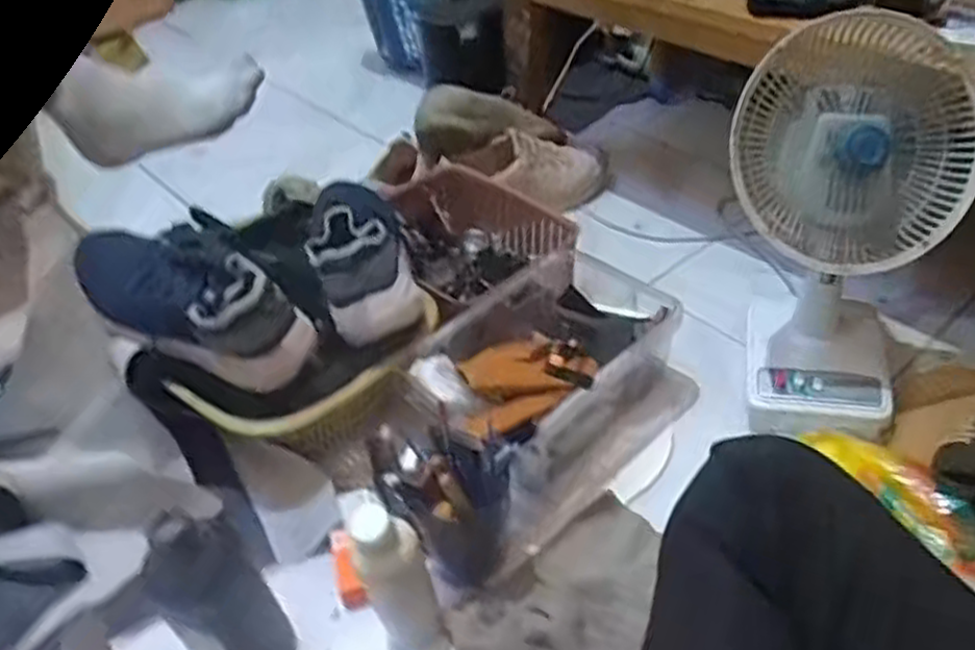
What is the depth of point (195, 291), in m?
0.70
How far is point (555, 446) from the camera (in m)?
0.71
